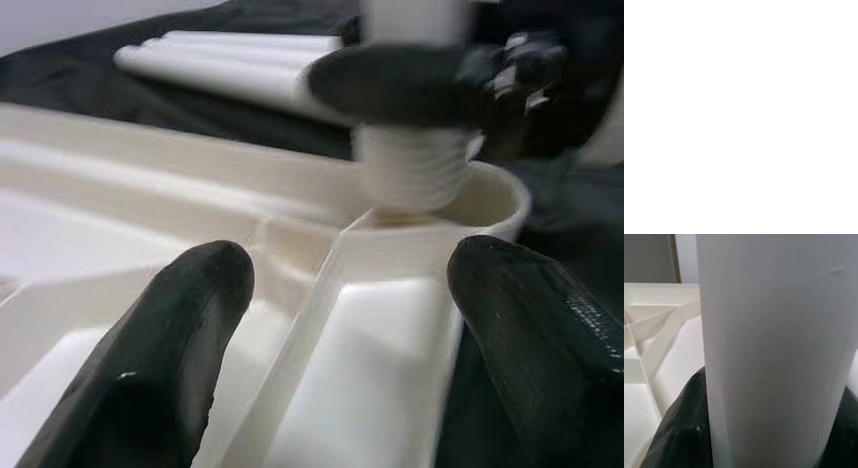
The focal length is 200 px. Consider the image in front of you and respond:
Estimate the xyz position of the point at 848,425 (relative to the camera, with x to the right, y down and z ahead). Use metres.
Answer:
(0.030, 0.021, 0.056)

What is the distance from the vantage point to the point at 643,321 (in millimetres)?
318

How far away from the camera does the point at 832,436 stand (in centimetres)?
5.9

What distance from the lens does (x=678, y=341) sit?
303mm

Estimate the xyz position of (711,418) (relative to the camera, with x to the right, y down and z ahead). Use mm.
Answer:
(-9, 20, 59)

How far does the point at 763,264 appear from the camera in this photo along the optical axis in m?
0.046

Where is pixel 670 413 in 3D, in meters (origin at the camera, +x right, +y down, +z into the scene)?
(-0.021, 0.019, 0.060)

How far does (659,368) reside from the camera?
0.233 m

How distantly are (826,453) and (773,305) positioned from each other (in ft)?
0.153

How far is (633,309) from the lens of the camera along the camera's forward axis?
1.315ft

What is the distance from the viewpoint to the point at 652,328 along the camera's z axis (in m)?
0.324

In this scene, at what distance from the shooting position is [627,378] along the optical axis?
21.2cm

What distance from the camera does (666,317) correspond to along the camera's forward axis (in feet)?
1.176

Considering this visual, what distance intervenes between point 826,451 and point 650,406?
6.16 inches

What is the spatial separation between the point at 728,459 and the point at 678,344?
0.252m

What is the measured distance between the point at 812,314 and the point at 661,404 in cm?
16.4

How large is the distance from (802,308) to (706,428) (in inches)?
1.67
